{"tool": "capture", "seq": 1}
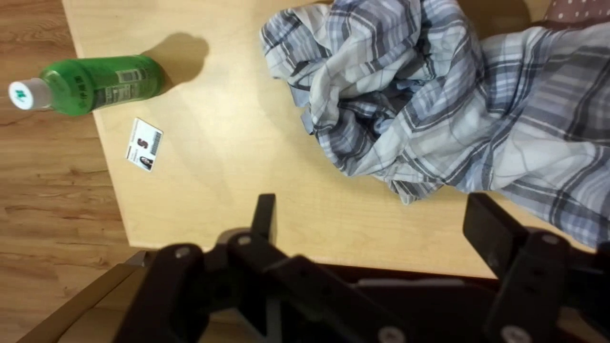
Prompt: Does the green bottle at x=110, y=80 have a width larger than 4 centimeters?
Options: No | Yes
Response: Yes

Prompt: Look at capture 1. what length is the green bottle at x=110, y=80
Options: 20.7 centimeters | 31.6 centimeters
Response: 20.7 centimeters

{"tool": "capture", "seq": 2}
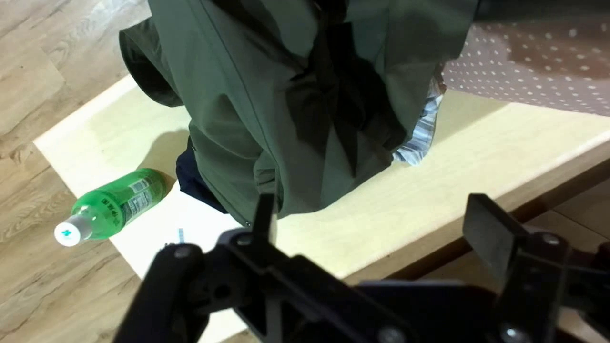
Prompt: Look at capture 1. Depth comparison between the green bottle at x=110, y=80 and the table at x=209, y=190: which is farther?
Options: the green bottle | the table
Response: the table

